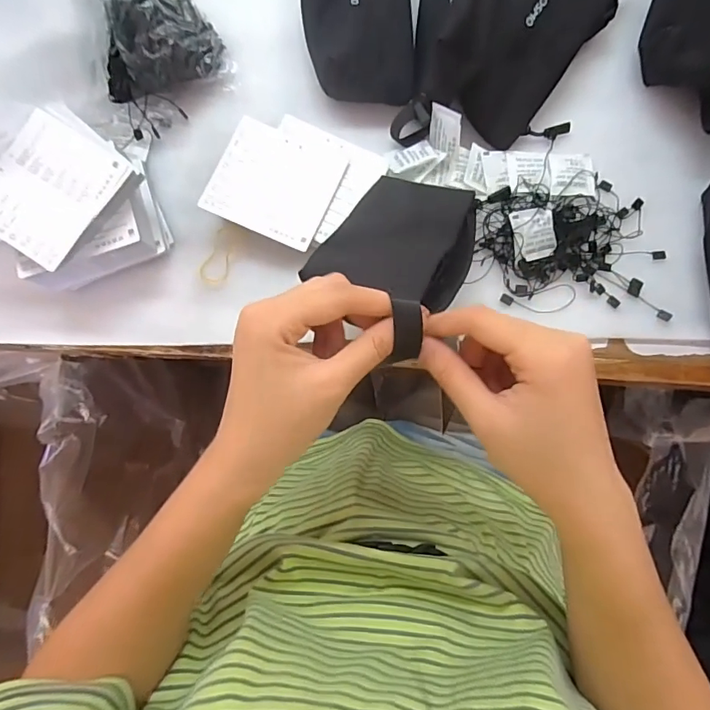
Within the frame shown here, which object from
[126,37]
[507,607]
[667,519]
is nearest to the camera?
[507,607]

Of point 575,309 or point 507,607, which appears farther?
point 575,309

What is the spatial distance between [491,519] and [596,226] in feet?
0.872

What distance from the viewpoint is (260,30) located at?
1.446ft

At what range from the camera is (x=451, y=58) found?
37.4cm

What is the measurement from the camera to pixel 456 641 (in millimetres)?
286

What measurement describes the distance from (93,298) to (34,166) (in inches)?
4.59

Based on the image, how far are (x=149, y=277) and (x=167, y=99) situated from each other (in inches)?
6.32

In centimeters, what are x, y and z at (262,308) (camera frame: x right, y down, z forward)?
(-4.4, -2.3, 23.2)

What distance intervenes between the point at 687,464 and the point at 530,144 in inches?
16.60

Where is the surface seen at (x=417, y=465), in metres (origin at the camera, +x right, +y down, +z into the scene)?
(0.055, 0.095, 0.420)

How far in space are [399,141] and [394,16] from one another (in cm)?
10.6

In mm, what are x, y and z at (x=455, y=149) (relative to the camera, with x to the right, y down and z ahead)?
(86, -176, 400)

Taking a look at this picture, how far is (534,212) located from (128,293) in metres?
0.363

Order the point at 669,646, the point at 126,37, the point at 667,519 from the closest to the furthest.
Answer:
the point at 669,646 < the point at 126,37 < the point at 667,519

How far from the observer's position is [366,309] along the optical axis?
0.781ft

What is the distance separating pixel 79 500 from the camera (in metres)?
0.612

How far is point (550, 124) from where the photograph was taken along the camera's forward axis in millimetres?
421

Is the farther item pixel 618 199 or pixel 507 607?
pixel 618 199

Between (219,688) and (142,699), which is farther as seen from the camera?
(142,699)

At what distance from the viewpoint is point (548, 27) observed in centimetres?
39.3

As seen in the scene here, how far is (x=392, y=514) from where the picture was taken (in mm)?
346

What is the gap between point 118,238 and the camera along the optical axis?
1.259ft
